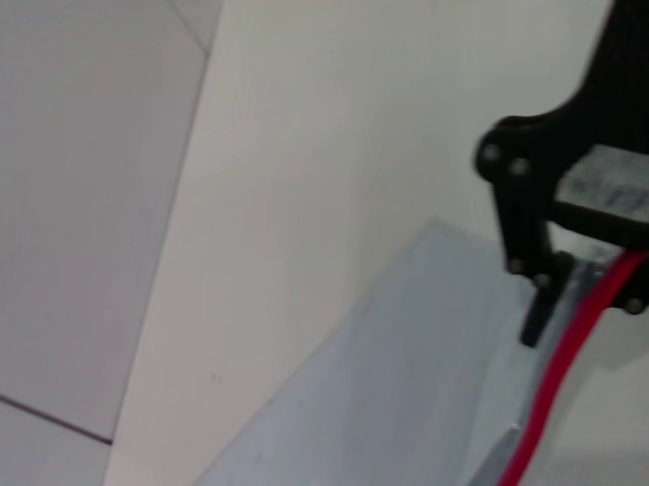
**Question:** Where along the depth axis is pixel (x=306, y=223), counting from the camera? No need to be exact.
**Answer:** The distance from the camera to pixel (x=306, y=223) is 17 in.

**Question:** Would you say pixel (x=119, y=172) sits under 31 in away from the camera? Answer yes or no.
**Answer:** yes

**Question:** How far from the camera would you say pixel (x=220, y=15) is? No need to be exact.
**Answer:** The depth of pixel (x=220, y=15) is 23 in.

**Question:** What is the distance between pixel (x=220, y=15) and pixel (x=39, y=18), measured point to point? No need to be exact.
**Answer:** The real-world distance between pixel (x=220, y=15) and pixel (x=39, y=18) is approximately 8 in.

**Question:** What is the depth value of pixel (x=39, y=18)? No need to be exact.
**Answer:** The z-distance from the camera to pixel (x=39, y=18) is 16 in.

**Question:** Pixel (x=163, y=411) further away than pixel (x=184, y=212)? Answer yes or no.
**Answer:** no

